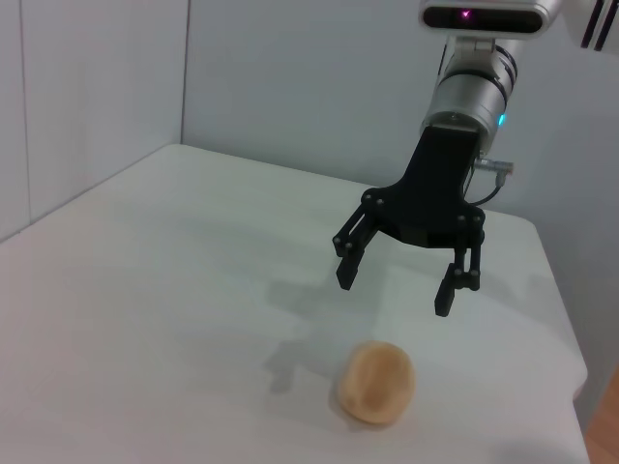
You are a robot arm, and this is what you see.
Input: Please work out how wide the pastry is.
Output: The estimated width of the pastry is 5.5 cm.
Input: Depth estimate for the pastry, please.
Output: Seen from the camera, the pastry lies at a depth of 45.8 cm.
